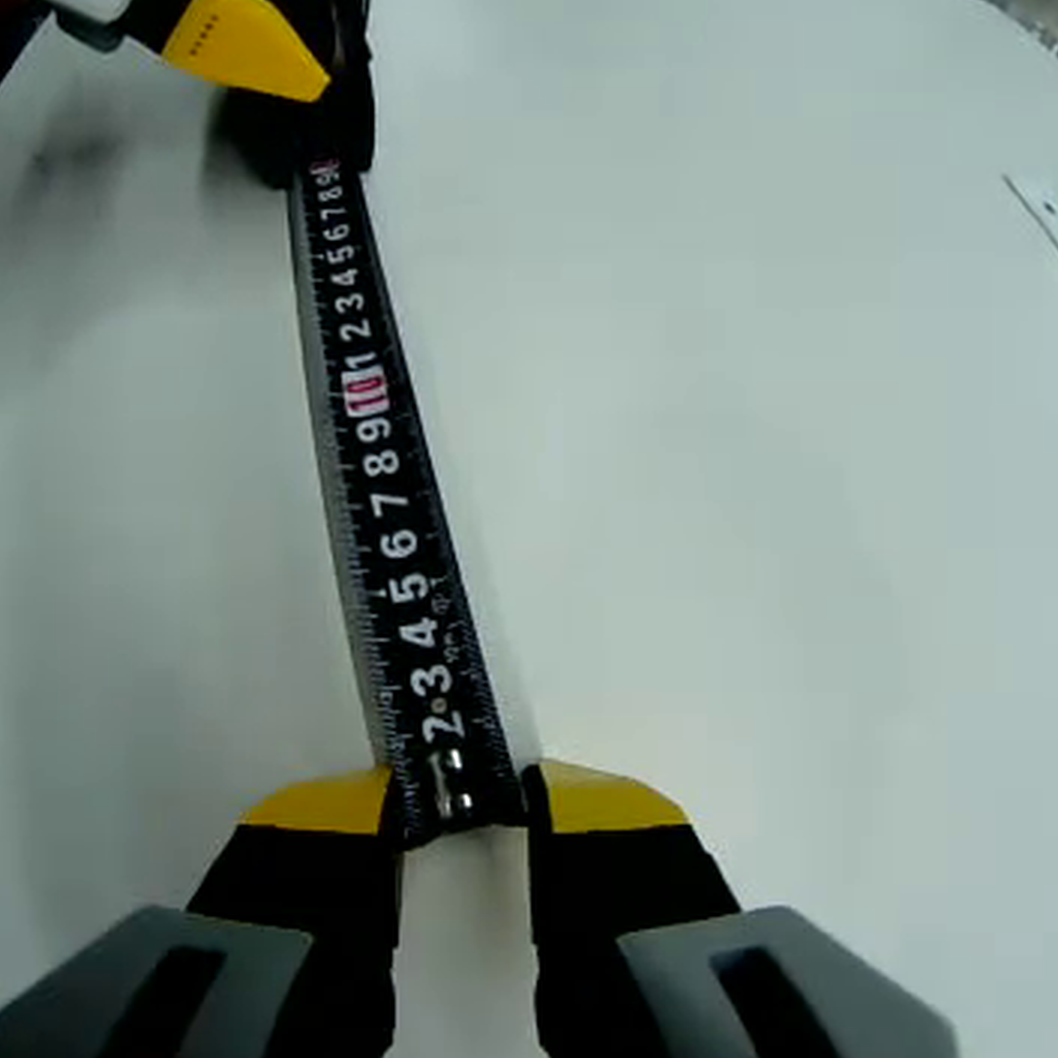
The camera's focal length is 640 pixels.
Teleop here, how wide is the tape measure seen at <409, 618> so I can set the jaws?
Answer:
About 2.5 centimetres.
